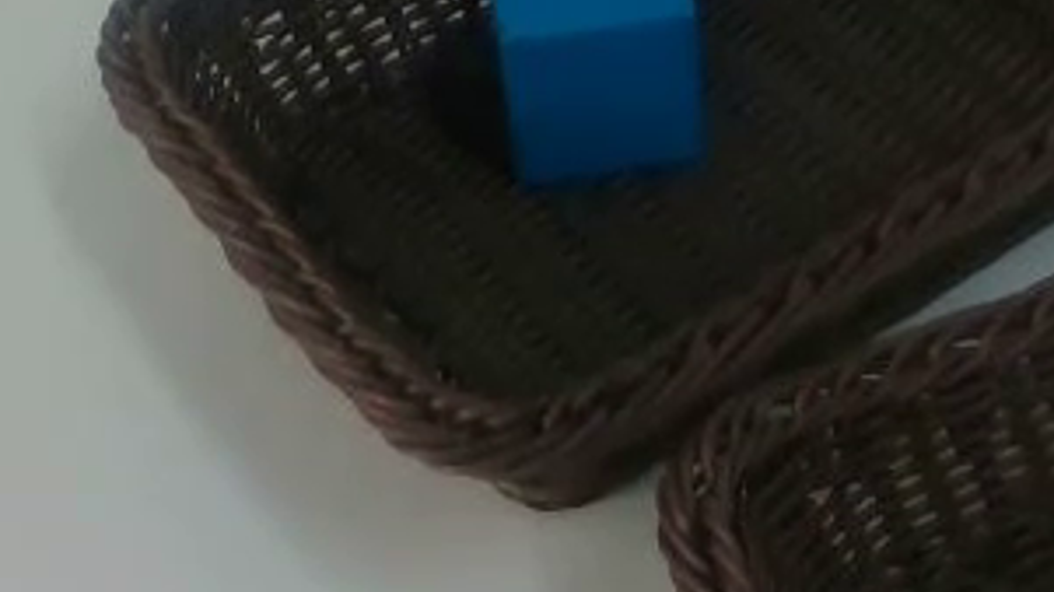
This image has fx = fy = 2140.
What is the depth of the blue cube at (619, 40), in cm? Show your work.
Real span ≈ 4.9 cm
Edges: (500, 59), (697, 29)
Span in the image = sqrt((697 - 500)^2 + (59 - 29)^2) = 199 px
Distance = focal length * real span / span in the image = 2140 * 4.9 / 199 = 52.7 cm
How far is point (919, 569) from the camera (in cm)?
47.8
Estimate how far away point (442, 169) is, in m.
0.572
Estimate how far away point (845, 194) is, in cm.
55.2
